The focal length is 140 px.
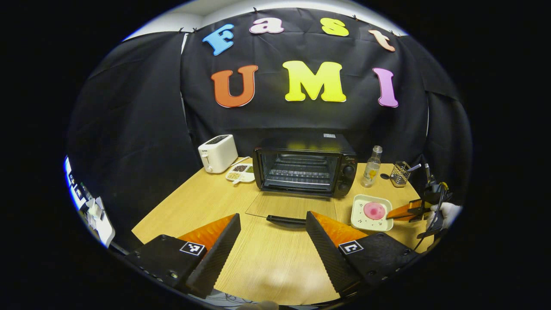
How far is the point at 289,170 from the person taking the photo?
1.782 ft

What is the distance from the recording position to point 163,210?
1.253ft

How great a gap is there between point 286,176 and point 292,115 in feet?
1.276

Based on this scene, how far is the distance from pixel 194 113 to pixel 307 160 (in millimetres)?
759

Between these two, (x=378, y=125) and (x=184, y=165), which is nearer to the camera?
(x=378, y=125)

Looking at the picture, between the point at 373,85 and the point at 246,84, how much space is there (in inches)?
28.47

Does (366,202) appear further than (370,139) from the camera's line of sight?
No

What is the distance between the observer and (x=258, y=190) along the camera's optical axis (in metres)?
0.513

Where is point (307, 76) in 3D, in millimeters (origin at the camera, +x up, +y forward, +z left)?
(482, 587, -176)

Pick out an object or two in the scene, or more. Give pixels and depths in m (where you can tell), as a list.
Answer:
- wire rack (400, 173)
- divided snack dish (241, 173): 0.597 m
- clear bottle (371, 166)
- handle (286, 220): 0.323 m
- black electric oven (305, 169): 0.537 m
- white square plate (359, 215): 0.328 m

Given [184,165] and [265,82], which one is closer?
[265,82]

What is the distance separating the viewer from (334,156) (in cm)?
36.6

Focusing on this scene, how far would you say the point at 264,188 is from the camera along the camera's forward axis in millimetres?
489

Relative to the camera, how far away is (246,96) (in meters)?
0.688

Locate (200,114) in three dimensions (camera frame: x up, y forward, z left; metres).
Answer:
(0.307, 0.732, 0.459)

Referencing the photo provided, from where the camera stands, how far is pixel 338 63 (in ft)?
1.673

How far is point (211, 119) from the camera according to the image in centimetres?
75.6

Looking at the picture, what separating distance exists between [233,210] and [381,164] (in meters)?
0.757
